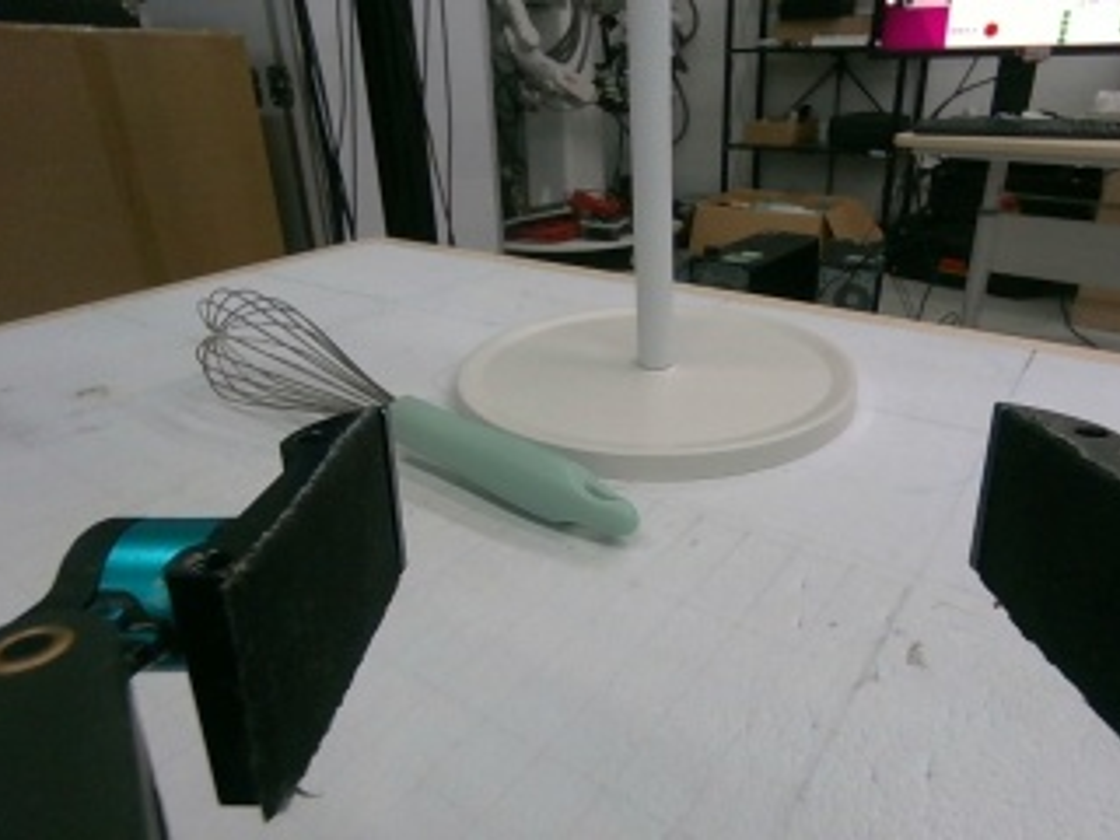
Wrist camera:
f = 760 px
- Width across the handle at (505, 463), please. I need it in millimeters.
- Best guess: 23 millimeters.
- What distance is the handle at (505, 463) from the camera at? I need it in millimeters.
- Somewhere near 293 millimeters.
